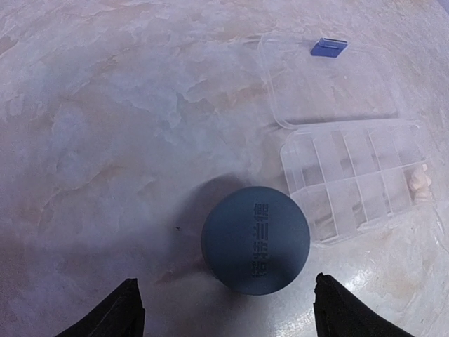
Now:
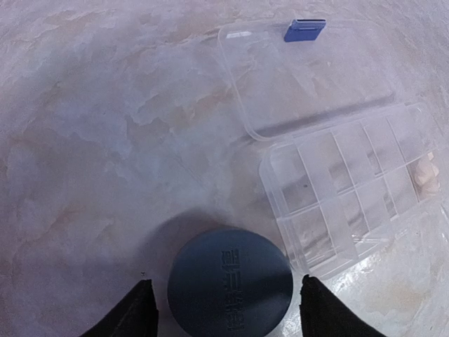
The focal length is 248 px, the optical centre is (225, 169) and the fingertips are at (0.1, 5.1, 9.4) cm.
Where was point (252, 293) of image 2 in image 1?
[276, 245]
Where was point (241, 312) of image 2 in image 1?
[265, 260]
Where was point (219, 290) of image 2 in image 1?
[250, 237]
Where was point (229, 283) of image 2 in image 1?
[258, 232]
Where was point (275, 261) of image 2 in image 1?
[297, 219]
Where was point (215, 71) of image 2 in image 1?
[254, 69]
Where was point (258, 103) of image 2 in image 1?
[287, 99]
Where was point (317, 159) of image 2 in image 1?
[328, 151]
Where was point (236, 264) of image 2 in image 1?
[265, 216]
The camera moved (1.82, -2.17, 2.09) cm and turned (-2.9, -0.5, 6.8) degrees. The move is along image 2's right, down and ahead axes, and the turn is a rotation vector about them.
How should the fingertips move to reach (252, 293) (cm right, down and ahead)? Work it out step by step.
Match in image 1: (276, 245)
Lens distortion: too large to triangulate
Depth ≈ 8.9 cm
Right of the camera ≈ 1.1 cm
Down from the camera ≈ 4.9 cm
From the fingertips = (right, down, depth) - fingertips = (1.1, 4.9, 8.9) - (0.1, 5.1, 9.4) = (1.0, -0.2, -0.5) cm
Would closing now pinch that exact spot? yes
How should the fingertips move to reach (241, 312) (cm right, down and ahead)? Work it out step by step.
Match in image 1: (265, 260)
Lens distortion: too large to triangulate
Depth ≈ 8.7 cm
Right of the camera ≈ 0.7 cm
Down from the camera ≈ 5.7 cm
From the fingertips = (right, down, depth) - fingertips = (0.7, 5.7, 8.7) - (0.1, 5.1, 9.4) = (0.6, 0.6, -0.7) cm
Would closing now pinch that exact spot? yes
